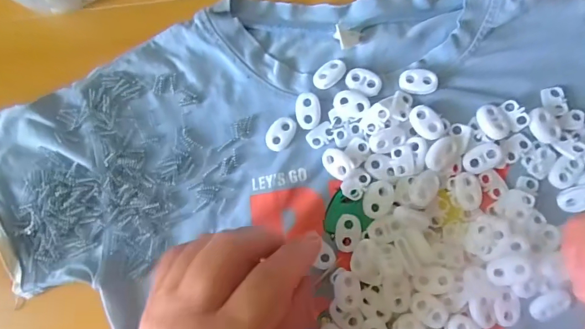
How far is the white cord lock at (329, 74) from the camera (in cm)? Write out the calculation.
Opposite edges: (315, 86), (344, 62)
Actual size ≈ 2.3 cm
Size in pixels = √((344 - 315)² + (86 - 62)²) = 38 px
Focal length ≈ 400 px
Distance from the camera = focal length · actual size / size in pixels = 400 · 2.3 / 38 = 24.2 cm
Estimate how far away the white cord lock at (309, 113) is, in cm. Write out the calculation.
Opposite edges: (308, 92), (308, 129)
Actual size ≈ 2.3 cm
Size in pixels = 129 - 92 = 37 px
Distance from the camera = focal length · actual size / size in pixels = 400 · 2.3 / 37 = 24.9 cm
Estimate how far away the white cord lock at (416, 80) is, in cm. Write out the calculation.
Opposite edges: (398, 81), (438, 81)
Actual size ≈ 2.4 cm
Size in pixels = 438 - 398 = 40 px
Distance from the camera = focal length · actual size / size in pixels = 400 · 2.4 / 40 = 24.0 cm
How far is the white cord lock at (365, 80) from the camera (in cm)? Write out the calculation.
Opposite edges: (346, 74), (381, 88)
Actual size ≈ 2.3 cm
Size in pixels = √((381 - 346)² + (88 - 74)²) = 38 px
Distance from the camera = focal length · actual size / size in pixels = 400 · 2.3 / 38 = 24.2 cm
